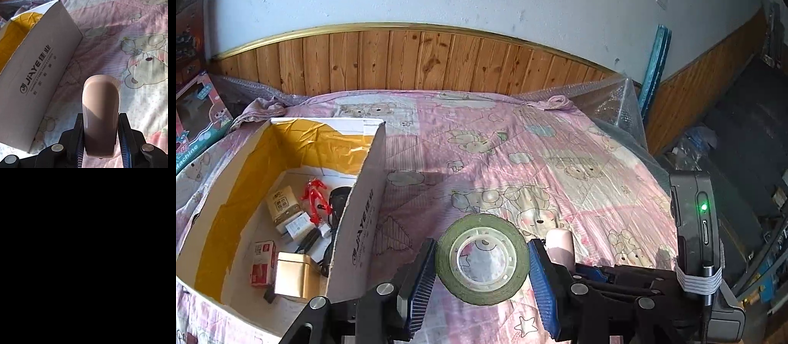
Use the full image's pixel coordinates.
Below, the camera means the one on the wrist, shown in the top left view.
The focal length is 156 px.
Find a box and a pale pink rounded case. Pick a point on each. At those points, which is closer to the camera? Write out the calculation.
Box: at (41, 84), depth ≈ 28.5 cm
Pale pink rounded case: at (101, 110), depth ≈ 9.4 cm
Compare the depths: 9.4 < 28.5
Closer: pale pink rounded case
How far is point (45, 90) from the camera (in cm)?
29.5
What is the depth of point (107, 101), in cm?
9.4
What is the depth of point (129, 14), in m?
0.375
